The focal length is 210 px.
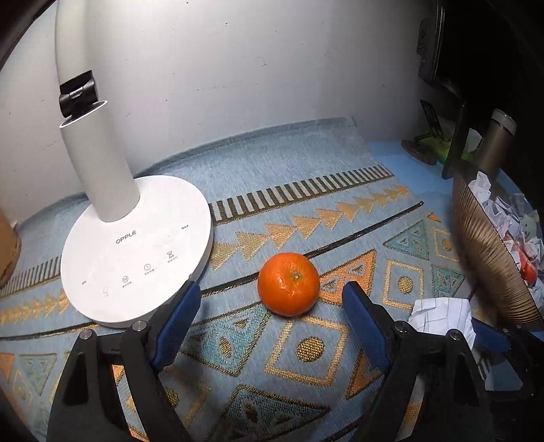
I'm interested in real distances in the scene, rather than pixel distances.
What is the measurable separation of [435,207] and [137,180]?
0.381 m

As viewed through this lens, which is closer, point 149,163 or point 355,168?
point 149,163

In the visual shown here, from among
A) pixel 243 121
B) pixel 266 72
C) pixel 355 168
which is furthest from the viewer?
pixel 355 168

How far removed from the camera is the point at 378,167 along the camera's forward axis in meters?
0.272

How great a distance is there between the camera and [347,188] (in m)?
0.230

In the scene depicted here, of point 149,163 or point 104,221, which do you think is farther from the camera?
point 149,163

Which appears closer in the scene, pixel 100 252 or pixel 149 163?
pixel 100 252

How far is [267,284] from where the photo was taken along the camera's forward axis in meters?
0.119

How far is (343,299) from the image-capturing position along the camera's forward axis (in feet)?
0.373

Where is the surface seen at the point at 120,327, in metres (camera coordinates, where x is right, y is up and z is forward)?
(-0.105, -0.071, 0.106)

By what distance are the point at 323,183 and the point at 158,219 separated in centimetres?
17.9

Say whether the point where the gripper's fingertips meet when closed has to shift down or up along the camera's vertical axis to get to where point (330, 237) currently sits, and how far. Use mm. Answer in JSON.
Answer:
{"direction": "up", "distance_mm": 25}

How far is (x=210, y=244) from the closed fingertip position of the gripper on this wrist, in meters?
0.056

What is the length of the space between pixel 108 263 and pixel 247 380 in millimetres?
132

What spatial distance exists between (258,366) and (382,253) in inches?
5.59

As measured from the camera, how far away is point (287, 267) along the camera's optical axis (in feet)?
0.398

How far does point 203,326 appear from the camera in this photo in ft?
0.404

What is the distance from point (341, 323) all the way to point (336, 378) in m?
0.040

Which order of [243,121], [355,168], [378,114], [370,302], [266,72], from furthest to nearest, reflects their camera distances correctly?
1. [378,114]
2. [355,168]
3. [243,121]
4. [266,72]
5. [370,302]

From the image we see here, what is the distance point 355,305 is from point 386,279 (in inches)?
3.22

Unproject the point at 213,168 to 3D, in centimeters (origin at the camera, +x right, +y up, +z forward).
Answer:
(-6.7, 6.8, 23.5)

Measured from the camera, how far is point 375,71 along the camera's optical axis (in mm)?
233

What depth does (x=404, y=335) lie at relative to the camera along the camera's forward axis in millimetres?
61

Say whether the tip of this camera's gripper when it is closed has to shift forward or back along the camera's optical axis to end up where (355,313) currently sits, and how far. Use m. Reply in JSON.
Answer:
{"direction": "back", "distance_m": 0.038}

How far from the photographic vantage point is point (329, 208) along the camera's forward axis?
205 millimetres

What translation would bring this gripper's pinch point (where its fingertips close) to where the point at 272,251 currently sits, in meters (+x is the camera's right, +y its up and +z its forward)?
(0.003, 0.015, 0.036)

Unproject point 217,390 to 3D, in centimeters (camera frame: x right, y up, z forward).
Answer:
(-3.2, -10.0, 9.5)
